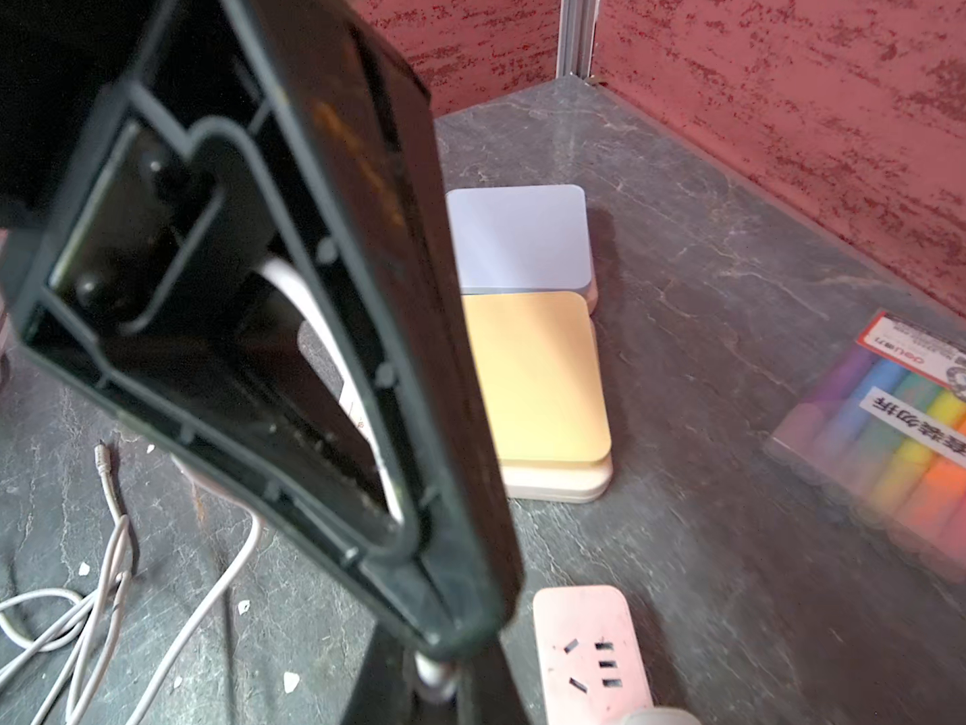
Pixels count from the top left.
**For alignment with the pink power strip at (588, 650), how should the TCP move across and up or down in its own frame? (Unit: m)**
0.074 meters to the right, 0.119 meters down

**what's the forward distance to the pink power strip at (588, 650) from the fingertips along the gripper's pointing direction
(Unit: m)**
About 0.063 meters

